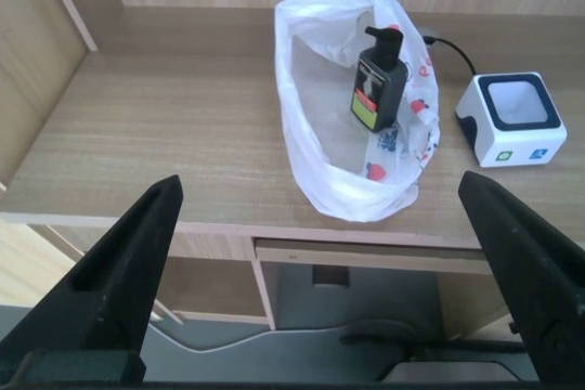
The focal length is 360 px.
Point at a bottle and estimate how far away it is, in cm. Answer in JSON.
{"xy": [380, 74], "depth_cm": 42.1}
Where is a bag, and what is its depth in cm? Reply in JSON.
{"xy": [380, 166], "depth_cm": 45.1}
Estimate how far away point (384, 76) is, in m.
0.419
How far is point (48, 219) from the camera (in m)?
0.431
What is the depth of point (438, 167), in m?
0.463
